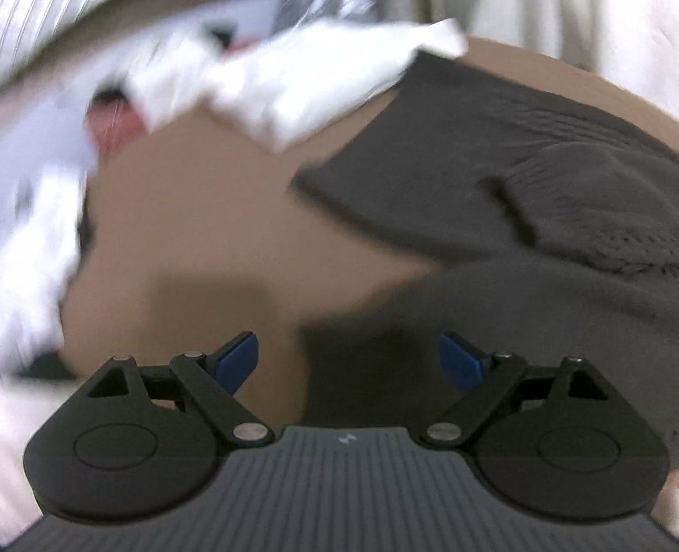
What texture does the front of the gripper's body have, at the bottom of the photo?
Narrow parallel ridges
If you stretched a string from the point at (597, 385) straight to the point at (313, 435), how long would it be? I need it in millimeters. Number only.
77
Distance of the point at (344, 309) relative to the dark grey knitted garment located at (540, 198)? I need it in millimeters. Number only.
214
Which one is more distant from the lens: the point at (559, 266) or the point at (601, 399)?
point at (559, 266)
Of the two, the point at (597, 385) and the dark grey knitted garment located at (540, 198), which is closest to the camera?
point at (597, 385)
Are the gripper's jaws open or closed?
The jaws are open, with a gap between them.
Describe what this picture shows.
A gripper with blue pads is held over a brown surface where a dark grey garment is spread out, with white fabric around the edges.
